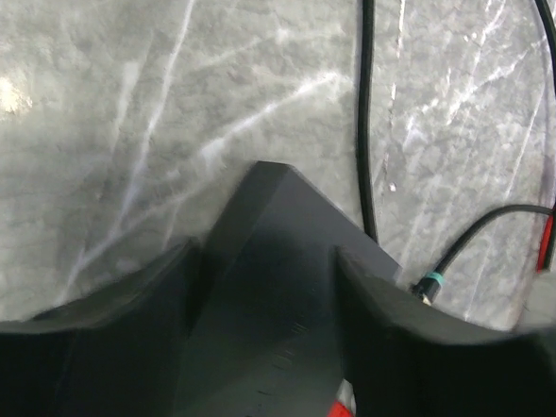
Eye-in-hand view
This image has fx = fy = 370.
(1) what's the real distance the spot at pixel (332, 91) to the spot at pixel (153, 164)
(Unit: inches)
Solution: about 3.9 in
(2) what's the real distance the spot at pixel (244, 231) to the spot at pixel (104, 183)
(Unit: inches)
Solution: about 2.2 in
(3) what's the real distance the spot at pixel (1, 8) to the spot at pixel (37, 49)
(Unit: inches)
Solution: about 0.5 in
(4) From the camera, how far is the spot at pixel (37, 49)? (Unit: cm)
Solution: about 12.0 cm
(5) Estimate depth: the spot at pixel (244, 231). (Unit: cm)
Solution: about 14.4 cm
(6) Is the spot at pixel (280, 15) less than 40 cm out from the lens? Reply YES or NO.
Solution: YES
